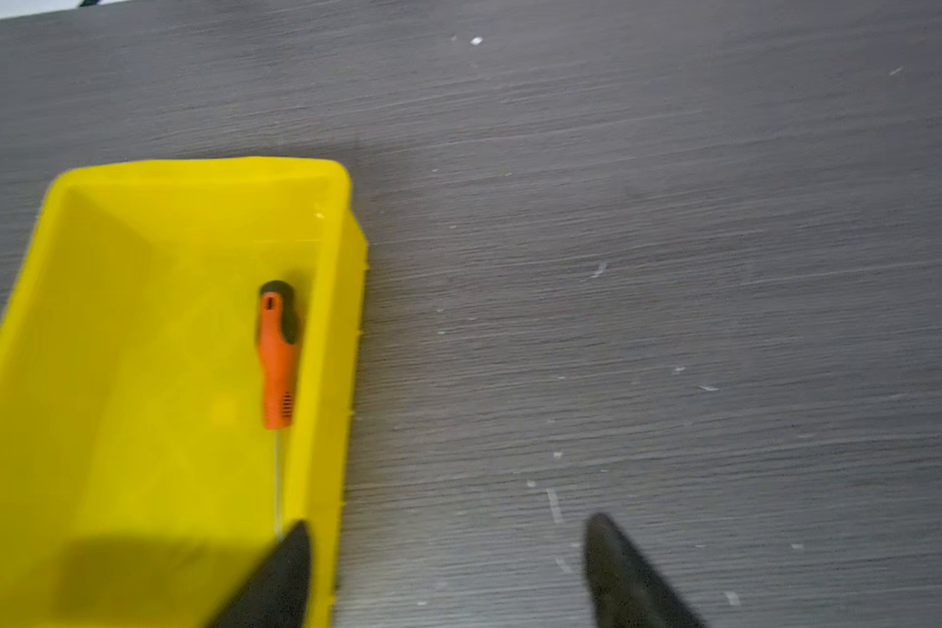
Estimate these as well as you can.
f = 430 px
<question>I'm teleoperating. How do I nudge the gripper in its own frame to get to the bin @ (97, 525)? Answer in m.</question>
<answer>The hand-frame displacement from the fingertips to the bin @ (97, 525) is 0.205 metres to the left, 0.137 metres down and 0.099 metres forward.</answer>
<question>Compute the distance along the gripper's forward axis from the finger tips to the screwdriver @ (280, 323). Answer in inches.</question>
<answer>About 6.1 inches along the axis.</answer>
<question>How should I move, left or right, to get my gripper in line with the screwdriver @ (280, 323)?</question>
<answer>left</answer>
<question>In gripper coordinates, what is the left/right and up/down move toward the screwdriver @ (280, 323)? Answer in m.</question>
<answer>Move 0.104 metres to the left and 0.046 metres down.</answer>
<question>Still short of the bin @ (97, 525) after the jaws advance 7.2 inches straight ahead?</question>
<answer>No</answer>
